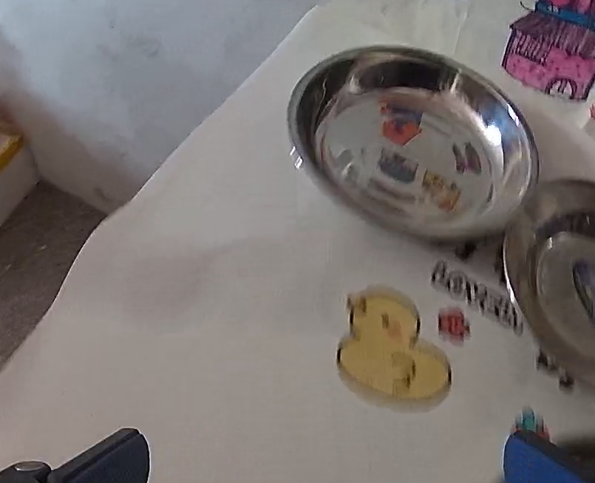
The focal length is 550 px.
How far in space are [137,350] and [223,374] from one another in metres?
0.050

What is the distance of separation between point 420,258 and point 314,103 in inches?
4.88

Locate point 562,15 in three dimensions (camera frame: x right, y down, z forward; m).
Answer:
(0.188, -0.169, 0.347)

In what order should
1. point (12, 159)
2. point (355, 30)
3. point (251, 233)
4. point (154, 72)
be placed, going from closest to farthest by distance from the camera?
1. point (251, 233)
2. point (355, 30)
3. point (154, 72)
4. point (12, 159)

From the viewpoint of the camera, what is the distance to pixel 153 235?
12.80 inches

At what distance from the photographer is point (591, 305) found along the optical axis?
323 mm

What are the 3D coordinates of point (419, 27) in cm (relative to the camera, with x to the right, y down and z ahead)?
(9.7, -17.7, 42.4)

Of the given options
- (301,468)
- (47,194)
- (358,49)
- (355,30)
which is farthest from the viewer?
(47,194)

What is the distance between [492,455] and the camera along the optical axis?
0.273 metres

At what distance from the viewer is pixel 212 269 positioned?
0.318m

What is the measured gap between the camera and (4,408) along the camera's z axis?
0.269 meters

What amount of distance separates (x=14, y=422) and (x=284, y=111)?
0.266 m

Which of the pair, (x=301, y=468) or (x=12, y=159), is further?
(x=12, y=159)

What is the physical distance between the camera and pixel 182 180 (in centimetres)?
34.9

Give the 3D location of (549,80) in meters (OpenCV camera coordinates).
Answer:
(0.196, -0.132, 0.394)

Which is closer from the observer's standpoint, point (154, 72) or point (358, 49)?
point (358, 49)

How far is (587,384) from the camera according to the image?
290 millimetres

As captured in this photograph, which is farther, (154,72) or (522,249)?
(154,72)

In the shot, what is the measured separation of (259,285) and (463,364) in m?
0.125

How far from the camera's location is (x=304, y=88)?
357 millimetres

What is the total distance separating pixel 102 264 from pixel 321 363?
0.139m

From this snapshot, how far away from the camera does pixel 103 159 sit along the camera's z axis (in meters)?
0.896

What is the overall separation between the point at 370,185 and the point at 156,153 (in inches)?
20.68
